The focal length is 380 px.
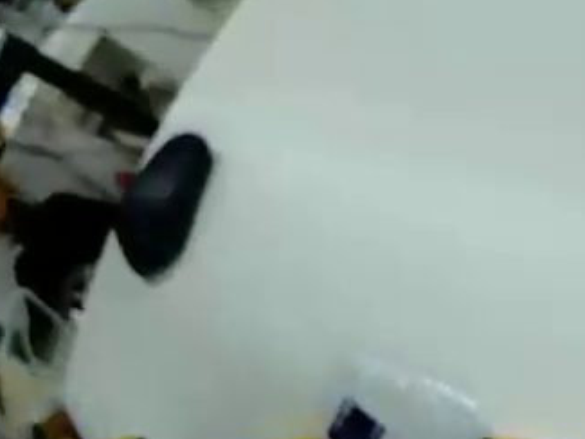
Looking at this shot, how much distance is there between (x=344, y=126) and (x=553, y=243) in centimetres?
12.9

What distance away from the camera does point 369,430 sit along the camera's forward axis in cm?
14.3

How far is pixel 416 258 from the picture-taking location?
162 millimetres

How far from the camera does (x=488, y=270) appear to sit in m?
0.141

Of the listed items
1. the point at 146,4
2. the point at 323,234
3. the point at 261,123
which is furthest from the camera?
the point at 146,4

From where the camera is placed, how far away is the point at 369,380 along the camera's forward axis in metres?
0.152

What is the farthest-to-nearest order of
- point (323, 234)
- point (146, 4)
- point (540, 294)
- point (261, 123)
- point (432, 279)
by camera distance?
point (146, 4)
point (261, 123)
point (323, 234)
point (432, 279)
point (540, 294)

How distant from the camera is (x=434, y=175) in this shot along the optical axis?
0.563 feet

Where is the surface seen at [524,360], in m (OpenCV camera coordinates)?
(0.089, 0.051, 0.119)

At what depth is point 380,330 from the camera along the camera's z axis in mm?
158

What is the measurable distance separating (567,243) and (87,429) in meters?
0.367

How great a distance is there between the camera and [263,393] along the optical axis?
0.589 feet

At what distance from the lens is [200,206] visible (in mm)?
263

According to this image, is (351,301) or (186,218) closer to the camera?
(351,301)

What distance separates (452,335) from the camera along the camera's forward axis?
14.0 cm

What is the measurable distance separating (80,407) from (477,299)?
1.098 feet

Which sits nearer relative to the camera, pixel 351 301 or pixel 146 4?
pixel 351 301

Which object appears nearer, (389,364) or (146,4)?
(389,364)

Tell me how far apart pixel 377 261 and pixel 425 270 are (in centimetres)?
2.4

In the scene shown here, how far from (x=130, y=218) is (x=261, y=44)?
178 mm

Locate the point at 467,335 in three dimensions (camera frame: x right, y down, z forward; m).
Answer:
(0.070, 0.045, 0.137)

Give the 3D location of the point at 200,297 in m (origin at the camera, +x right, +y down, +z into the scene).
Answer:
(-0.058, 0.048, 0.230)
